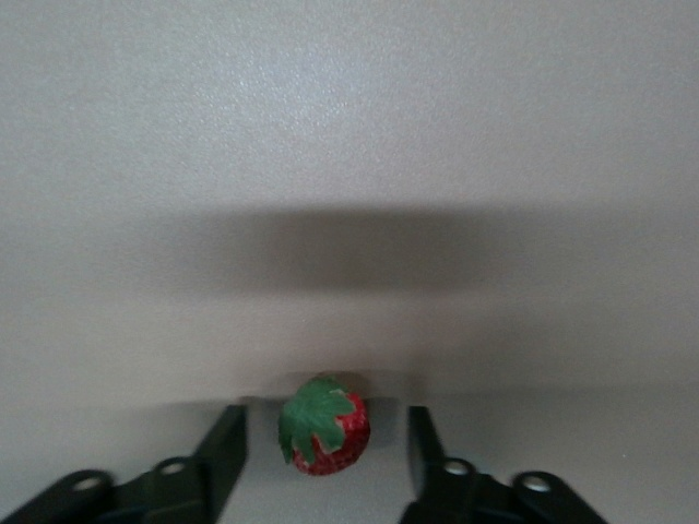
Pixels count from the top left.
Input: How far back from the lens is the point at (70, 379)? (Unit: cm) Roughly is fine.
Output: About 15 centimetres.
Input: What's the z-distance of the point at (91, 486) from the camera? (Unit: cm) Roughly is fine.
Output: About 10 centimetres.
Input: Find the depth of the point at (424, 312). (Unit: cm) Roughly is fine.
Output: About 15 centimetres.
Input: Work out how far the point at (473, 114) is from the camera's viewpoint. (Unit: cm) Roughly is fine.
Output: About 14 centimetres.
